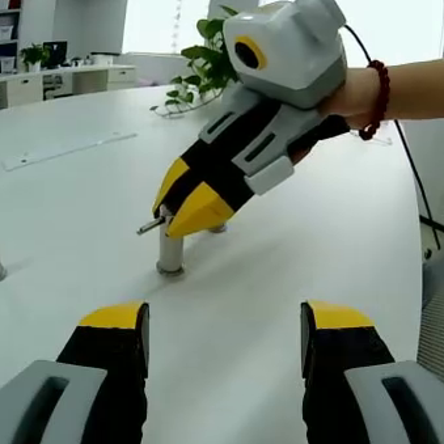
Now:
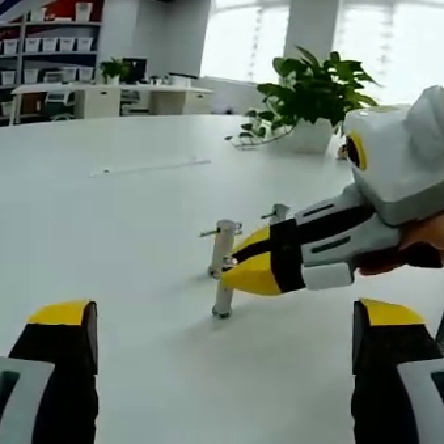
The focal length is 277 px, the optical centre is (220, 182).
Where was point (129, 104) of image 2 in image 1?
[52, 90]
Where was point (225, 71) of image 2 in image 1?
[148, 45]
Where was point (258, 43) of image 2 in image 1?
[181, 13]
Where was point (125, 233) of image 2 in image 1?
[46, 231]
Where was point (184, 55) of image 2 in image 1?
[105, 33]
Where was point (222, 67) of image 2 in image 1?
[144, 41]
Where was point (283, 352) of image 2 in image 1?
[259, 354]
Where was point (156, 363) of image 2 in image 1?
hidden
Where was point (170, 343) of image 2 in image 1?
hidden
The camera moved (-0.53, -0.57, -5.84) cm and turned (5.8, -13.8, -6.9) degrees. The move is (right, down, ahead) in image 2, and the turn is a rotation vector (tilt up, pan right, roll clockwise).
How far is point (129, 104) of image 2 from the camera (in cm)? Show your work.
Same point in image 1: (52, 90)
Lens distortion: too large to triangulate
Estimated depth ≈ 428.8 cm
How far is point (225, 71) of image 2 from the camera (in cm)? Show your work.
Same point in image 1: (148, 45)
Lens distortion: too large to triangulate
Estimated depth ≈ 394.4 cm
